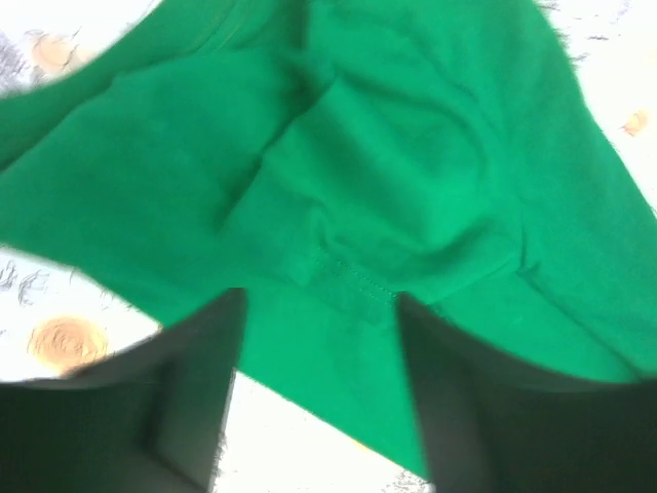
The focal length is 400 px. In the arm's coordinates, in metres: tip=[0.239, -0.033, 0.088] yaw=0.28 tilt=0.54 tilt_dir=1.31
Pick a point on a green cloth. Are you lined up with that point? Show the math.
Green cloth: at (326, 156)
Spot straight below the gripper: (282, 238)
Error right in the picture ≈ 0.021 m
Error up in the picture ≈ 0.041 m
Picture right, in the arm's axes = (cos(yaw), sin(yaw)) = (cos(0.28), sin(0.28)) = (0.961, 0.276)
Picture up, in the arm's axes = (-sin(yaw), cos(yaw)) = (-0.276, 0.961)
Move = error right * picture right + error up * picture up = 0.021 * (0.961, 0.276) + 0.041 * (-0.276, 0.961) = (0.009, 0.045) m
New position = tip + move = (0.239, -0.033) + (0.009, 0.045) = (0.248, 0.012) m
Length of the move = sqrt(0.009^2 + 0.045^2) = 0.046 m
Lined up (within 0.02 m)? 0.046 >= 0.02, so no
